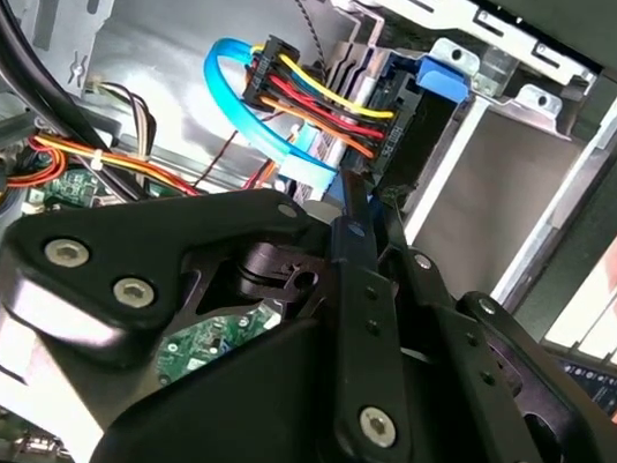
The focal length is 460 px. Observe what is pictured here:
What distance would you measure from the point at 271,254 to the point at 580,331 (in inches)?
15.69

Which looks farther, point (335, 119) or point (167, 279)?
point (335, 119)

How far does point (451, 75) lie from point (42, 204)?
0.260 metres

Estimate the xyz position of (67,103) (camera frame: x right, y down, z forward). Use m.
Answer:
(-0.105, -0.056, 0.202)

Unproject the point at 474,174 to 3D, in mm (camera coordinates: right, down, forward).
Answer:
(98, -33, 265)

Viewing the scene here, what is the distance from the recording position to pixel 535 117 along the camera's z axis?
0.167 metres

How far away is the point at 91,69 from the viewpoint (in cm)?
28.9

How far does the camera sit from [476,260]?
0.767ft

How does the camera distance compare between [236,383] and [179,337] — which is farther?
[179,337]

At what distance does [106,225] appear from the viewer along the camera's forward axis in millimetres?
80

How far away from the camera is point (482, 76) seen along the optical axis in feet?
0.505

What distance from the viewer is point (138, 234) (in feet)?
0.268

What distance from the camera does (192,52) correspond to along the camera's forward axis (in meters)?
0.289

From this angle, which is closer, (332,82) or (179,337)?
(332,82)

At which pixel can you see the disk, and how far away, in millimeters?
(416, 133), 161 millimeters

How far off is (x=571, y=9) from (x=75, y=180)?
28.7 centimetres

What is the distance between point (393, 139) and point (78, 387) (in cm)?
11.9

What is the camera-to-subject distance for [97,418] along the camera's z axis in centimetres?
6.3

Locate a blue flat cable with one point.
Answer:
[245,112]
